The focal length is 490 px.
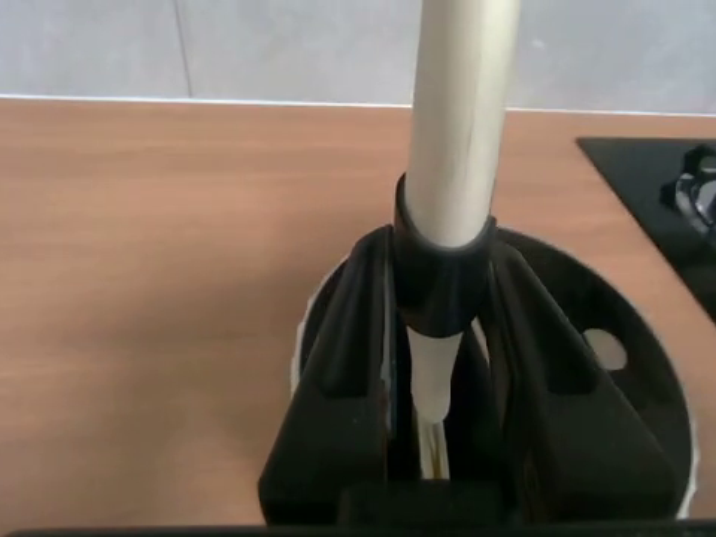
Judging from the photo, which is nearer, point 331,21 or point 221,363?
point 221,363

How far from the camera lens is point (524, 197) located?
1.863 feet

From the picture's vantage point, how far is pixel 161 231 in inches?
17.65

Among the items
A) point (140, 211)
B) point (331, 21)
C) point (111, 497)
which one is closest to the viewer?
point (111, 497)

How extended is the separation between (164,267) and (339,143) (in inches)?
10.24

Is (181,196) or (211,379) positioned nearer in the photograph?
(211,379)

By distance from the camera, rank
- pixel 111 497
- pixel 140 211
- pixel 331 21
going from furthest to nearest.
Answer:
pixel 331 21
pixel 140 211
pixel 111 497

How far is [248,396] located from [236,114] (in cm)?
37.2

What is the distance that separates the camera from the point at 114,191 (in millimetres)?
474

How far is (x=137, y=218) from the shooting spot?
455 mm

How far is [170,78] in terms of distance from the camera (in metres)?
0.601

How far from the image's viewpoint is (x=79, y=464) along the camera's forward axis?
0.310 m

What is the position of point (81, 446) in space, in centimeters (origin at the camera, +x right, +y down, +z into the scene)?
(-17.6, 11.4, 31.7)

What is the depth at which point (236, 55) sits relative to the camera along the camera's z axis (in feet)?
1.941

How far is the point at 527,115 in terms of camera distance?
71.3 centimetres

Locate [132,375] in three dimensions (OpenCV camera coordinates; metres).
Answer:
(-0.160, 0.076, 0.353)

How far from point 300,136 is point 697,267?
1.619 ft

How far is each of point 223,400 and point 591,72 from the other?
0.689 metres

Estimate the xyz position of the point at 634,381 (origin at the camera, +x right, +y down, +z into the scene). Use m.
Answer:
(0.102, 0.042, 0.168)

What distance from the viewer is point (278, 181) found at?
1.704 ft

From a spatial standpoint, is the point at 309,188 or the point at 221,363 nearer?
the point at 221,363

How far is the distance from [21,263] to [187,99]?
0.296 meters

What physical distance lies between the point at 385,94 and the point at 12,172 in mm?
432
